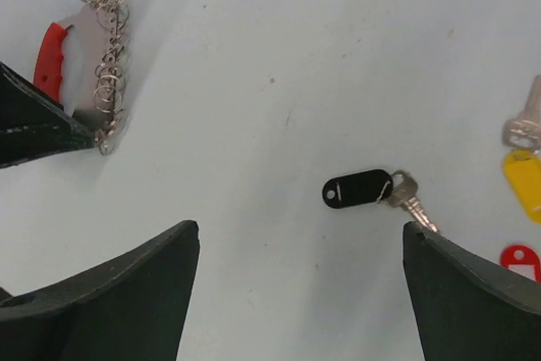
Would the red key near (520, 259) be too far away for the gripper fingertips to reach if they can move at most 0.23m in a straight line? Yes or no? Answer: No
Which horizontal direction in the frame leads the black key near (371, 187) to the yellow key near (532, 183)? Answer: right
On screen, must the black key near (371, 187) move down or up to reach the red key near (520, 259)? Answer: down
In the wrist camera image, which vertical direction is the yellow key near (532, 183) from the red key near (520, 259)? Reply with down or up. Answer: up
